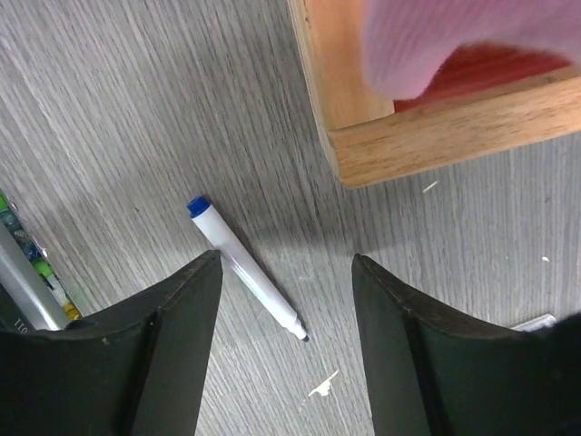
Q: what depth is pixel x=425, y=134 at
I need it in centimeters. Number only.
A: 8.4
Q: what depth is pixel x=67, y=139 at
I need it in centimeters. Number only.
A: 13.5
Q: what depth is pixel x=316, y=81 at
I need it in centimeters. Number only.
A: 8.3
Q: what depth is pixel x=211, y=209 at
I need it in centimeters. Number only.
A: 14.2
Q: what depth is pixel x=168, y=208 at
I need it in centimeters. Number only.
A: 14.8
